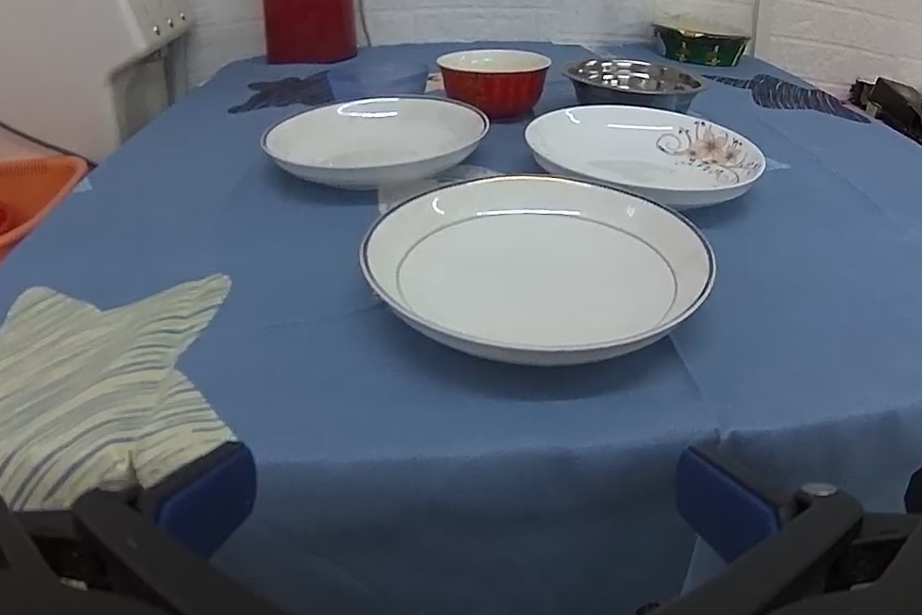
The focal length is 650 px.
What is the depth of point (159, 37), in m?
0.76
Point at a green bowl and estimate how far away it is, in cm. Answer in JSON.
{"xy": [701, 43], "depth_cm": 85.9}
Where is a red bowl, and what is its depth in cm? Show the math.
Location: (495, 80)
Edges: (442, 85), (544, 85)
Size in the image = 544 − 442 = 102 px
Actual size ≈ 9.3 cm
Depth = focal length × actual size / size in the image = 650 × 9.3 / 102 = 59.3 cm
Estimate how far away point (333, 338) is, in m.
0.31
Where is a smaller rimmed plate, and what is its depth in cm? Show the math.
Location: (377, 142)
Edges: (267, 155), (487, 130)
Size in the image = √((487 − 267)² + (155 − 130)²) = 221 px
Actual size ≈ 17.0 cm
Depth = focal length × actual size / size in the image = 650 × 17.0 / 221 = 50.0 cm
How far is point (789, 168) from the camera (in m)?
0.51
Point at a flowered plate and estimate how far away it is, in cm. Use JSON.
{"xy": [644, 152], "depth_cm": 51.0}
